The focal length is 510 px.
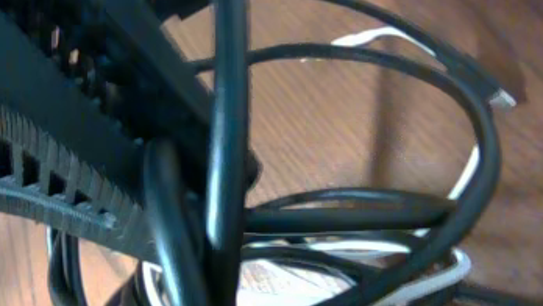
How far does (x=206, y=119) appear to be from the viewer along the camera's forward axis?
78 millimetres

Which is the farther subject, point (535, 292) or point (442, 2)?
point (442, 2)

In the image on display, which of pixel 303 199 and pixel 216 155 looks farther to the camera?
pixel 303 199

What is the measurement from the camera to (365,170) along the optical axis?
0.22 m

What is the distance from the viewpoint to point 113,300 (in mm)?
262

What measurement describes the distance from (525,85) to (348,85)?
0.07 meters

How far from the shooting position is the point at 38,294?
30.2 cm

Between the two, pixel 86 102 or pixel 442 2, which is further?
pixel 442 2

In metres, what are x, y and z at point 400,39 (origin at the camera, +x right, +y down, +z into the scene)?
(0.053, -0.047, 0.225)

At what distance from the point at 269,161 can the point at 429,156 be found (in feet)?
0.24

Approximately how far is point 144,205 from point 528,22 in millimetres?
178

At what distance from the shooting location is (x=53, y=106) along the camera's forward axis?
6.4 centimetres

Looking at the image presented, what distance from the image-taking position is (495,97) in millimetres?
198

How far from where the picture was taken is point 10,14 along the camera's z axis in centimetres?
6.5

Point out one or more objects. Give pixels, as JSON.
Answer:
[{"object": "white cable", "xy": [440, 280]}, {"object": "black cable", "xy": [230, 69]}]

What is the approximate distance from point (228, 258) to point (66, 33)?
0.04 meters

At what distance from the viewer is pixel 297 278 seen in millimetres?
215

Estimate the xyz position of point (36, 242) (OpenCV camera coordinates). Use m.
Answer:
(-0.157, 0.060, 0.317)
